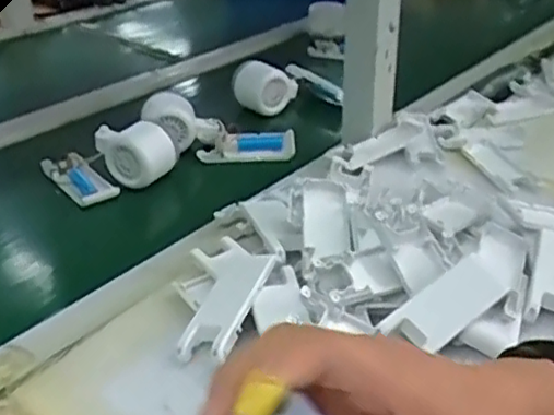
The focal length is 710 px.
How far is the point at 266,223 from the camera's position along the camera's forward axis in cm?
58.7

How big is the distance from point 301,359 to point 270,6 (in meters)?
1.024

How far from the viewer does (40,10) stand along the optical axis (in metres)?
1.157

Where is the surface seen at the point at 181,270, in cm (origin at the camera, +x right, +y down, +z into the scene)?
(-7.4, 4.9, 55.8)

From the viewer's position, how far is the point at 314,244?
0.550 m

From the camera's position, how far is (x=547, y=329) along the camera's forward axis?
512 millimetres

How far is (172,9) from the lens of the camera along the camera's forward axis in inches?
54.26

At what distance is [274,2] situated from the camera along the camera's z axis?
1.196 metres

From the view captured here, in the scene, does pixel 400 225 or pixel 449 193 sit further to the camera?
pixel 449 193

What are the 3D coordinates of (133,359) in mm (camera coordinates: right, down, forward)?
(-97, 104, 485)

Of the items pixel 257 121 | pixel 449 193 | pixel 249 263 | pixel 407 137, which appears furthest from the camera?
pixel 257 121

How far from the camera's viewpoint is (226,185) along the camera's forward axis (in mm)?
763

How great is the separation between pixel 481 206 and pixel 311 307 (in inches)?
8.76

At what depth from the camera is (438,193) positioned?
633mm

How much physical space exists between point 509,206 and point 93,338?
0.348 m

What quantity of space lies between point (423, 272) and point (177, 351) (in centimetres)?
18.6

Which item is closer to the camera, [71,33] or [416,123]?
[416,123]

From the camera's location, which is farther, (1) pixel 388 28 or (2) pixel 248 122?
(2) pixel 248 122

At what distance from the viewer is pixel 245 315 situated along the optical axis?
0.496 meters

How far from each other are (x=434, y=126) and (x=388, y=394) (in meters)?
0.531

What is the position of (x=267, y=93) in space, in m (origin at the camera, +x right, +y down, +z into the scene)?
(-0.011, -0.132, 0.822)

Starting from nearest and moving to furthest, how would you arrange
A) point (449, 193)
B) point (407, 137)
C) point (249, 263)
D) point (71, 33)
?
point (249, 263)
point (449, 193)
point (407, 137)
point (71, 33)

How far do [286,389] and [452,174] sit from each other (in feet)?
1.517
